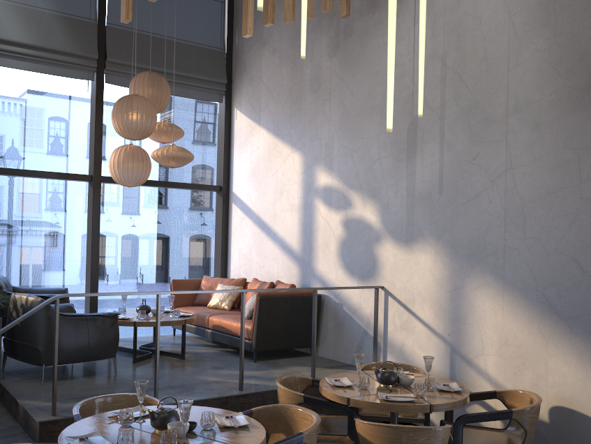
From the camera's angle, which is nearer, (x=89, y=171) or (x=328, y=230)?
(x=328, y=230)

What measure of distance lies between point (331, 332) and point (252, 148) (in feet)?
9.27

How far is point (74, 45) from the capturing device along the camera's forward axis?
7461 mm

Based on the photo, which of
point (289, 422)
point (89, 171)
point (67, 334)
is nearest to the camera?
point (289, 422)

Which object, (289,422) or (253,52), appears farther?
(253,52)

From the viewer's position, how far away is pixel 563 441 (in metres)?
4.53

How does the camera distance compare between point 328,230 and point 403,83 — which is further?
point 328,230

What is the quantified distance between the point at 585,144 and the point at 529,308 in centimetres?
129

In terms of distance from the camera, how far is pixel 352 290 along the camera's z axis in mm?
6499

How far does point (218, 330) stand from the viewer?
703cm

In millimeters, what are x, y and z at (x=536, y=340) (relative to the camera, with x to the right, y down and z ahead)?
(1842, 906, 4747)

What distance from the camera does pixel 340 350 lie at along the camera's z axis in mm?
6606

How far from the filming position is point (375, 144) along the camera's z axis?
630 cm

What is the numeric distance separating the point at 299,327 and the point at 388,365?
1.45m

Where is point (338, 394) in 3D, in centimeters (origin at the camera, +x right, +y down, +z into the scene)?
(29, 120, 426)

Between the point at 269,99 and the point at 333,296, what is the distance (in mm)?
2765

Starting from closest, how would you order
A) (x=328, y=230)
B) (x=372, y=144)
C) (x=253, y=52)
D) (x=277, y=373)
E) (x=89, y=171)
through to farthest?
(x=277, y=373)
(x=372, y=144)
(x=328, y=230)
(x=89, y=171)
(x=253, y=52)

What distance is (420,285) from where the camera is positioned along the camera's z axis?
5.73m

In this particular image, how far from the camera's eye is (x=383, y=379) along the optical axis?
4540mm

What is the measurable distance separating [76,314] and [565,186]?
13.5 ft

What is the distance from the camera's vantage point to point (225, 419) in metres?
3.57

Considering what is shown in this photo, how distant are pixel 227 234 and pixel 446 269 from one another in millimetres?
3952

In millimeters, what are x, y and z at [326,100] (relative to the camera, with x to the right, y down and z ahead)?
(344, -1359, 6994)
